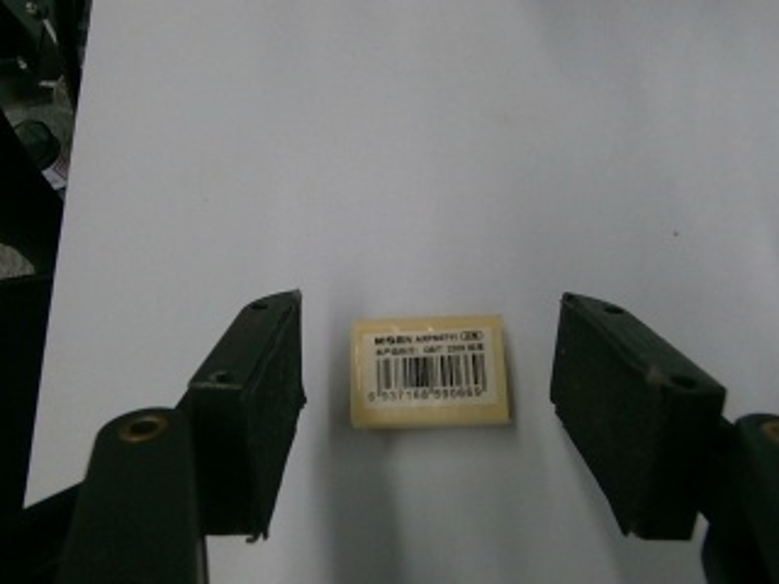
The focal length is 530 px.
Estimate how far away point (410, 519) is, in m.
0.114
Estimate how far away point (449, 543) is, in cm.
11.1
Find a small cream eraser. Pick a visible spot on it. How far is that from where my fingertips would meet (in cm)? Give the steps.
Where the fingertips would meet: at (418, 322), depth ≈ 11.2 cm
Small cream eraser: at (429, 361), depth ≈ 11.1 cm
Forward = object depth - fingertip depth = 11.1 - 11.2 = -0.1 cm
Right of the fingertips ≈ 0.2 cm
Down from the fingertips ≈ 0.8 cm
Total distance = sqrt(forward^2 + right^2 + down^2) = sqrt((-0.1)^2 + 0.2^2 + 0.8^2) = 0.8 cm
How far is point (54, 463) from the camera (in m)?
0.125
